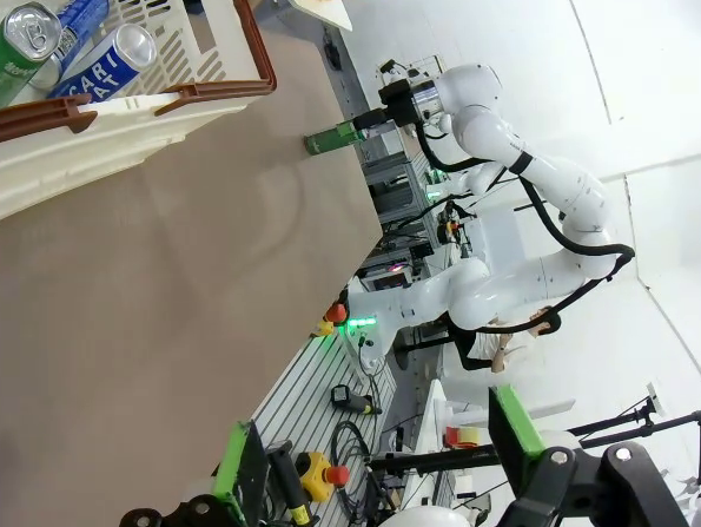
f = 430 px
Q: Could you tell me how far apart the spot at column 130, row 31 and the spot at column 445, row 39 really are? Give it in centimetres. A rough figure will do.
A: 420 cm
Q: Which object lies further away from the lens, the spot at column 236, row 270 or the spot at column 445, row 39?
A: the spot at column 445, row 39
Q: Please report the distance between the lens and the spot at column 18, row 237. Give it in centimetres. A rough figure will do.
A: 30 cm
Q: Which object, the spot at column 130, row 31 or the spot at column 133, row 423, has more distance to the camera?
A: the spot at column 133, row 423
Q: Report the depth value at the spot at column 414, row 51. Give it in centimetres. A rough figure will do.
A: 395 cm
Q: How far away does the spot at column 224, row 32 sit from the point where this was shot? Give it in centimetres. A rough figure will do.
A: 37 cm
